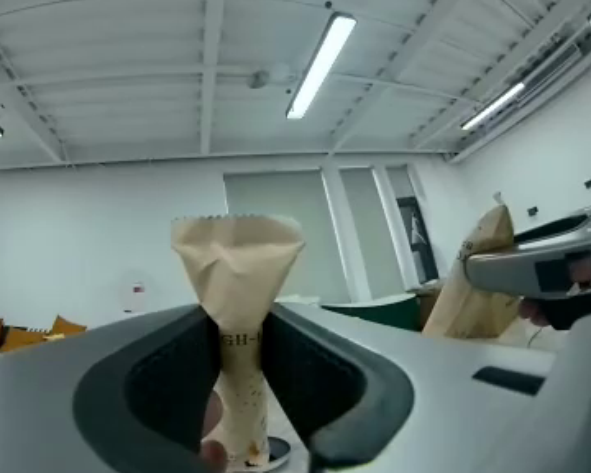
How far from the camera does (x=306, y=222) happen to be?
3.502 meters

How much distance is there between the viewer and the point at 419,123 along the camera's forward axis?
12.028 feet

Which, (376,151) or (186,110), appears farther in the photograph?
(376,151)

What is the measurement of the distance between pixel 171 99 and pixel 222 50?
2.546 ft

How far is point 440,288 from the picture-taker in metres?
2.929

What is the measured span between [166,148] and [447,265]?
15.674 ft

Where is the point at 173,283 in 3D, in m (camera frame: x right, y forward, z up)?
(-1.349, 2.611, -0.575)

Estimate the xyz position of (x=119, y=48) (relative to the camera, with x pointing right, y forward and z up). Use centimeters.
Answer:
(-130.9, 121.3, 139.5)

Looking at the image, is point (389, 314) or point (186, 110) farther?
point (389, 314)

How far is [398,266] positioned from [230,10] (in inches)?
153.43

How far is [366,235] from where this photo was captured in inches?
148.96

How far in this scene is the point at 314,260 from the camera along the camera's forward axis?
3.437 metres

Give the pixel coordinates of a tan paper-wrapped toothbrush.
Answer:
[240,288]

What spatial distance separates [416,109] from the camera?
10.491 ft

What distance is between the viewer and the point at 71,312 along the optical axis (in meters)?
2.103

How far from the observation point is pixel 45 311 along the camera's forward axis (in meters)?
1.968

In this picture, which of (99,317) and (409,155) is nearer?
(99,317)

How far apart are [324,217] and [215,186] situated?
1.604m
